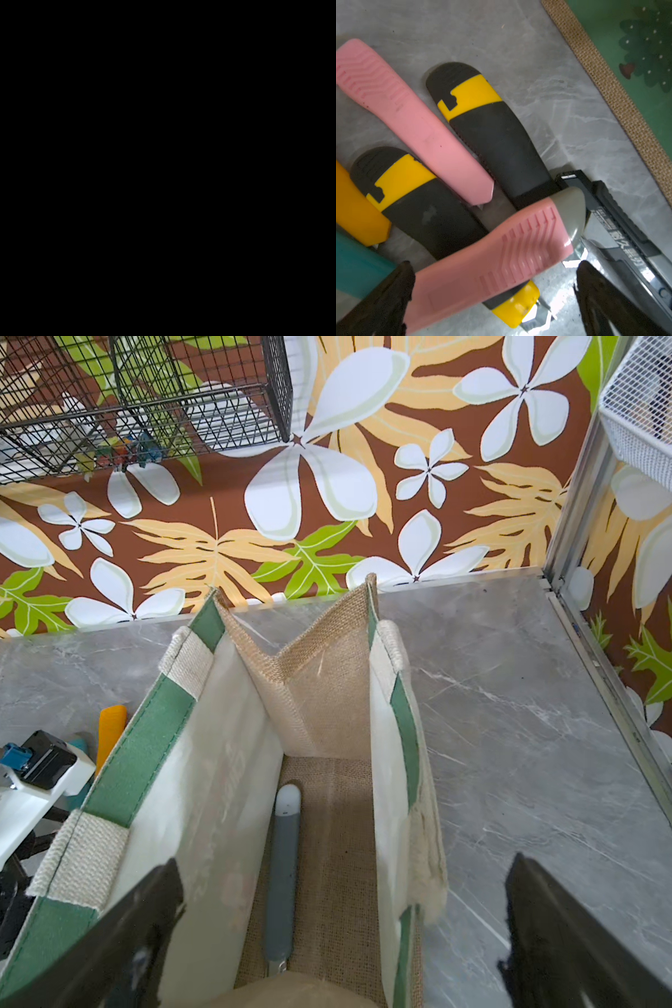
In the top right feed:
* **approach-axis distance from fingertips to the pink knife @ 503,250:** 1.5 cm
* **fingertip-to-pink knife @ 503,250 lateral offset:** 0.5 cm to the right
